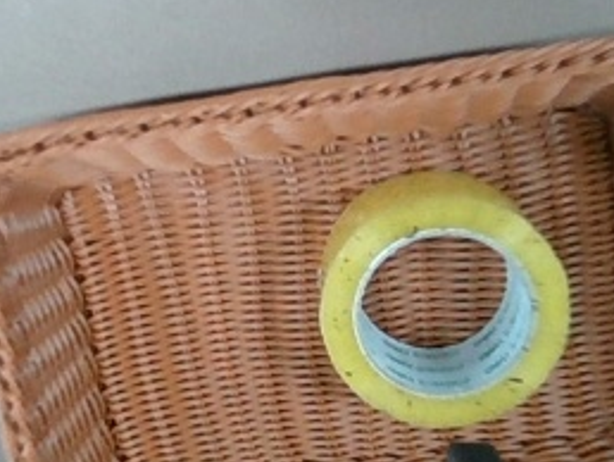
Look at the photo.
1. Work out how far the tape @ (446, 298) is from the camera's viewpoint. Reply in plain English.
It's 490 mm away.
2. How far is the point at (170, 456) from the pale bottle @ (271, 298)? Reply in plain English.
I don't see a pale bottle.
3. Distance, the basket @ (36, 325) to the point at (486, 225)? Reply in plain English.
About 220 mm.
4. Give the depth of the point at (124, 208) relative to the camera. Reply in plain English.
About 467 mm from the camera.
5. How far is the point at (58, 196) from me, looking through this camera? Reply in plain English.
I'd estimate 461 mm.
